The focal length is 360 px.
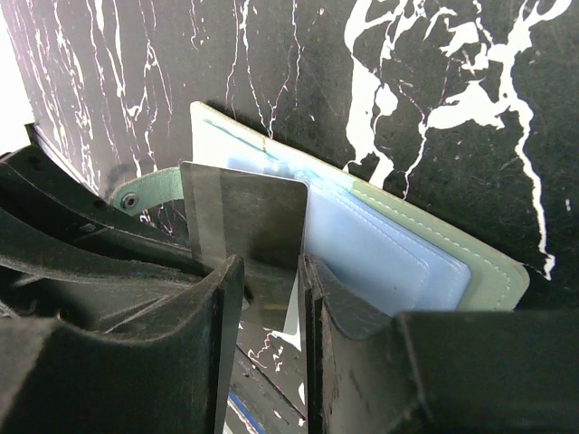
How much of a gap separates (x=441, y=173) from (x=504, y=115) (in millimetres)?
22

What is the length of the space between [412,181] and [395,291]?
38 millimetres

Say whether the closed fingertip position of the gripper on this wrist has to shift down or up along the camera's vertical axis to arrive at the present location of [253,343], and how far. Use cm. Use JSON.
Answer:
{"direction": "down", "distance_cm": 6.1}

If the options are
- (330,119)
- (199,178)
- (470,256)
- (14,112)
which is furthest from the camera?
(14,112)

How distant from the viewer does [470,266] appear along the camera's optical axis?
0.319 feet

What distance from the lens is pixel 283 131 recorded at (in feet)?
0.47

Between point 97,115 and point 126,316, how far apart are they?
0.22m

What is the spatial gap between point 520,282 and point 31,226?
182 mm

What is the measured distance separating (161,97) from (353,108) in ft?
0.46

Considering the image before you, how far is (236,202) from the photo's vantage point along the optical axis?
14.6cm

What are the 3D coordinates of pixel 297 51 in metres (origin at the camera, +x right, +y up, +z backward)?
(0.002, 0.059, -0.124)

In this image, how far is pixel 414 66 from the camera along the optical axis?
3.78 inches

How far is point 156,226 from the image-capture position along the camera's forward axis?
28.7 cm

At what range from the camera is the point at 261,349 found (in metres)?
0.22

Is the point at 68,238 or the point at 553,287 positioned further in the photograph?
the point at 68,238

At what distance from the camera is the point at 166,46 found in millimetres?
186

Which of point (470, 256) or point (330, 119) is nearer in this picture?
point (470, 256)

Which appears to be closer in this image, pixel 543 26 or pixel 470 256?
pixel 543 26

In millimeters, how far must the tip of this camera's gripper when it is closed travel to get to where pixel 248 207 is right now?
24

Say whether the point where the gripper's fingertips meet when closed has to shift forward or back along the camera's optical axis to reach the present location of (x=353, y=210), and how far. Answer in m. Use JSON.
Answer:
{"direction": "back", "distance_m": 0.026}

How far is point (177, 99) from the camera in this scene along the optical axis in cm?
19.6

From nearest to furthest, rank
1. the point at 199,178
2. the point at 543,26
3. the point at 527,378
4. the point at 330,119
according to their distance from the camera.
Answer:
1. the point at 527,378
2. the point at 543,26
3. the point at 330,119
4. the point at 199,178

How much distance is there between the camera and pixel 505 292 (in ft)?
0.30

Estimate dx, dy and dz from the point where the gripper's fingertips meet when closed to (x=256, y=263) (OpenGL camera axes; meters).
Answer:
(-0.007, -0.003, -0.011)

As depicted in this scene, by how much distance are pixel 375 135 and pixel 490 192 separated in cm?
3.8

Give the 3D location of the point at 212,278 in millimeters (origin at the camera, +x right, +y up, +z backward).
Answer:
(-24, -18, -111)

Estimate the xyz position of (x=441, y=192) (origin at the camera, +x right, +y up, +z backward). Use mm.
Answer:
(44, 8, -102)
